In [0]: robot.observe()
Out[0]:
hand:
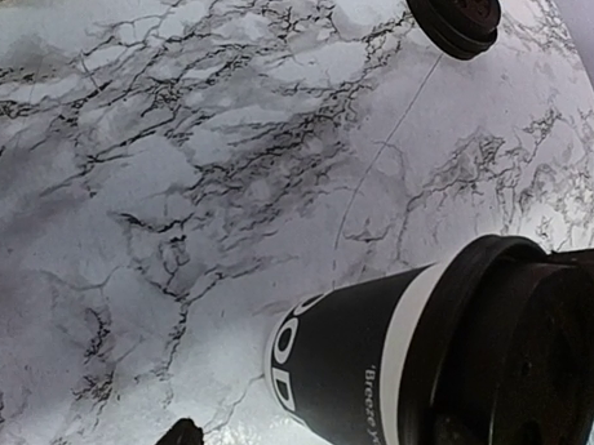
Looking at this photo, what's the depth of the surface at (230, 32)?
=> about 20.9 centimeters
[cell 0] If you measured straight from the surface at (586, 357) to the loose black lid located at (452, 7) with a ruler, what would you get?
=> about 25.9 centimeters
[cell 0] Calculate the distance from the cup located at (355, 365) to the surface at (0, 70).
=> about 18.0 centimeters
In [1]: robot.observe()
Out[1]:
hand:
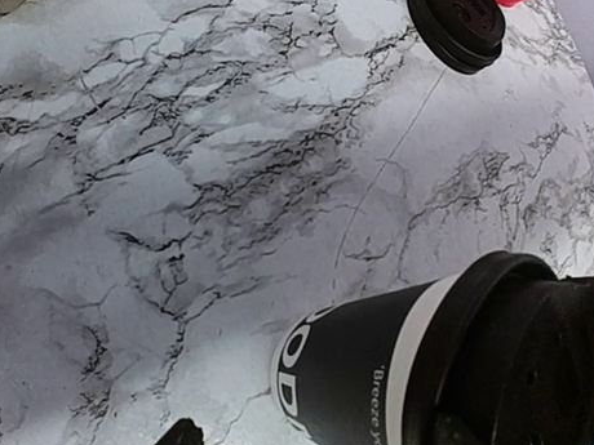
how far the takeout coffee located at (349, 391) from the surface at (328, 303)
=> about 9.3 centimeters
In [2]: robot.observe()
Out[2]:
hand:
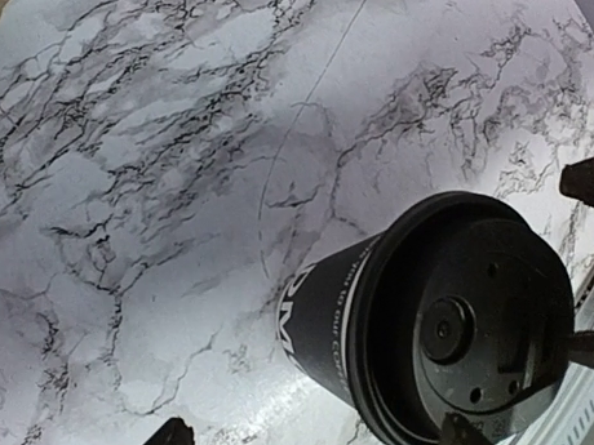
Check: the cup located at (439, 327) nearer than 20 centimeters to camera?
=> yes
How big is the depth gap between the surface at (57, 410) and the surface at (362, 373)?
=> about 6.0 centimeters
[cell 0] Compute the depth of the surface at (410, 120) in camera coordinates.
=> about 26.4 centimeters
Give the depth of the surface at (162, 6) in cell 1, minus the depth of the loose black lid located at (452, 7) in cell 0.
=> -7.9 centimeters
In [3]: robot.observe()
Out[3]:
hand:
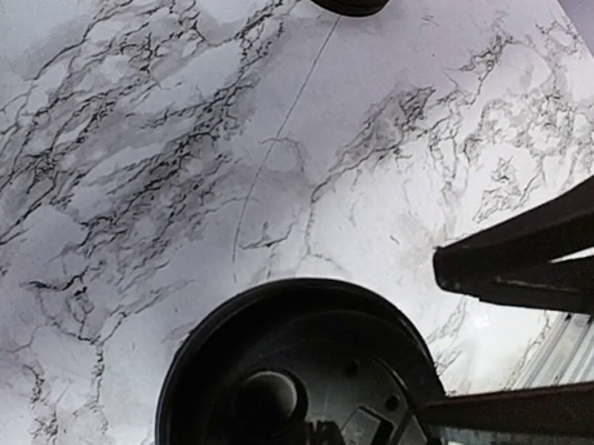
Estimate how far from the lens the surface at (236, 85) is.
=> about 24.2 centimeters
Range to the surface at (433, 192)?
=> about 28.1 centimeters
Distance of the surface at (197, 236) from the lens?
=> about 22.0 centimeters
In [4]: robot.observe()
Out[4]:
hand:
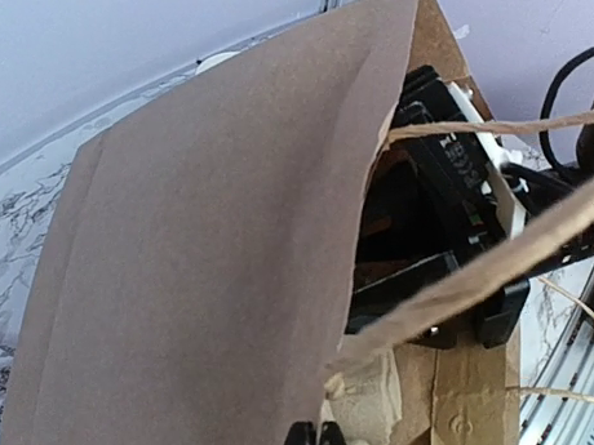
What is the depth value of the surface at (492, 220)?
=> about 18.1 centimeters
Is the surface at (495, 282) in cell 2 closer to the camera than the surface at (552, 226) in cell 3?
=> no
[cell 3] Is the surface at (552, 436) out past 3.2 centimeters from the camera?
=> yes
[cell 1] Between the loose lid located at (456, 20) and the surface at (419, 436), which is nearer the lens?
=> the surface at (419, 436)
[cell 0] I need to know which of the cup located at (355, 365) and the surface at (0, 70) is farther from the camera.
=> the surface at (0, 70)
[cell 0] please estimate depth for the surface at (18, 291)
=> about 14.4 centimeters
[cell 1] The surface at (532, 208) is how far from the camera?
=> about 32.2 centimeters
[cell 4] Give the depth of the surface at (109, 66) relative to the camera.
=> about 62.1 centimeters
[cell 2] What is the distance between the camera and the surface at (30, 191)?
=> about 18.4 centimeters
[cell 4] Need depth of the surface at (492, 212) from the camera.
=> about 17.9 centimeters
